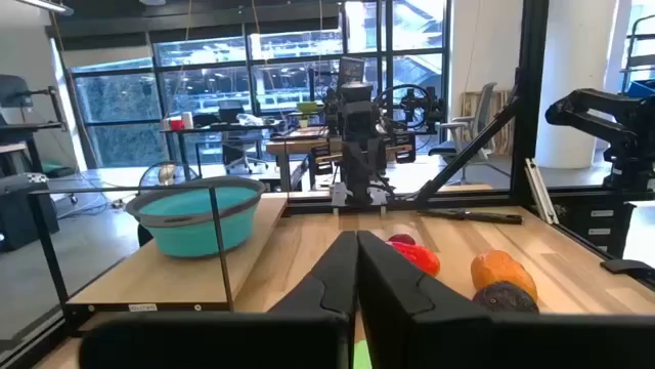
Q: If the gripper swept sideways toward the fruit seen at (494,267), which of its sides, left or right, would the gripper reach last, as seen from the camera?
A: right
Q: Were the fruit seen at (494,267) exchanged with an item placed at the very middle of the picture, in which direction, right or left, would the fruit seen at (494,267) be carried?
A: left
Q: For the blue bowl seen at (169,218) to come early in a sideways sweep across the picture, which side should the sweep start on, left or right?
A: left
